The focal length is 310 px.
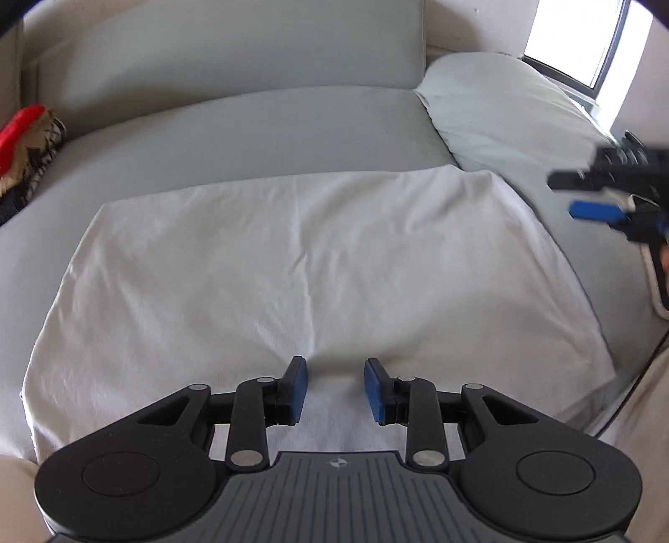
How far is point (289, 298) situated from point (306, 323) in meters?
0.023

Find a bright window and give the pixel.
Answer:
(573, 37)

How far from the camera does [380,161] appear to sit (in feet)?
1.080

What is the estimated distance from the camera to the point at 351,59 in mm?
446

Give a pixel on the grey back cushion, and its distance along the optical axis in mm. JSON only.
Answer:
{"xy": [234, 45], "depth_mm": 397}

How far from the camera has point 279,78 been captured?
1.479ft

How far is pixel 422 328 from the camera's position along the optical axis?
193mm

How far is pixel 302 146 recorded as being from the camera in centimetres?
33.6

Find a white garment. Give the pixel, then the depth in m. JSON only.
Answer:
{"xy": [301, 267], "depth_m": 0.219}

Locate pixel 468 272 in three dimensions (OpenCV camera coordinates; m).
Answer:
(0.096, -0.015, 0.225)

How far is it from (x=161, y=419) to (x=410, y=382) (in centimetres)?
8.2

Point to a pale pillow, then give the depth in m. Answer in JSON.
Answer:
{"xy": [501, 109], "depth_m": 0.364}

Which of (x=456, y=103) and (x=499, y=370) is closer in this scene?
(x=499, y=370)

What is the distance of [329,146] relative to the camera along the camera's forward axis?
341 millimetres

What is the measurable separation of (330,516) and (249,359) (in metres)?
0.134

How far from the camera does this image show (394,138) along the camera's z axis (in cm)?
36.6

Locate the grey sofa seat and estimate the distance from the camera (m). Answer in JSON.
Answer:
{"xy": [250, 125], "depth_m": 0.365}

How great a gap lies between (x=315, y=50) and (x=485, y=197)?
40.3 centimetres

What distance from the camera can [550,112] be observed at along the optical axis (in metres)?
0.334

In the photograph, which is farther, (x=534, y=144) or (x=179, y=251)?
(x=534, y=144)

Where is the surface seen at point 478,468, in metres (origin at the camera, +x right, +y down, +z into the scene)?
(0.029, 0.037, 0.054)

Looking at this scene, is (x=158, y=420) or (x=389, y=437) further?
(x=389, y=437)
